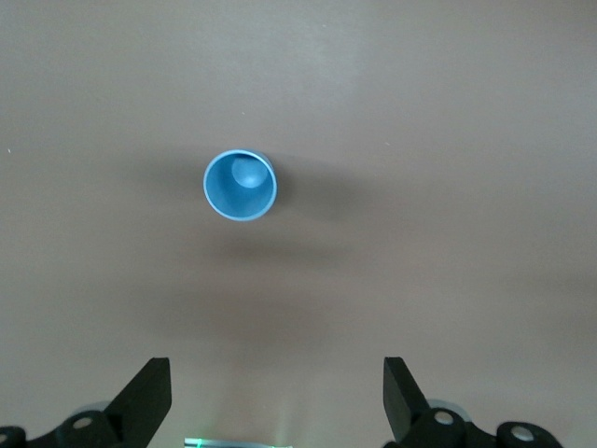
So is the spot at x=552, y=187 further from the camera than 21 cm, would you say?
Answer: yes
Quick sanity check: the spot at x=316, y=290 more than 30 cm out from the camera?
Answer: yes
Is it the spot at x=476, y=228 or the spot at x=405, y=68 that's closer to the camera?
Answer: the spot at x=405, y=68
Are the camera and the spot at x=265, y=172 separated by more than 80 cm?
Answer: no
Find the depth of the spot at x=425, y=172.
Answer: 49.8 cm
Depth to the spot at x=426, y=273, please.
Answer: 55.5 cm
